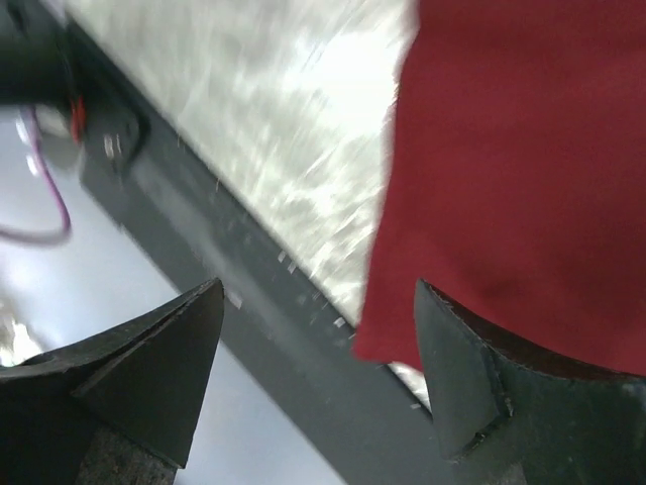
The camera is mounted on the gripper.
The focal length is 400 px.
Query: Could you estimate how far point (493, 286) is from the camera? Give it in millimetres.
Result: 222 millimetres
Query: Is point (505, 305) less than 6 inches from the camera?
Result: no
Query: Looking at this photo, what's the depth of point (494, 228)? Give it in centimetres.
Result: 21.2 centimetres
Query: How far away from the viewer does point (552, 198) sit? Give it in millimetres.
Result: 194 millimetres
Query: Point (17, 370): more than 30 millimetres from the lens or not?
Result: yes
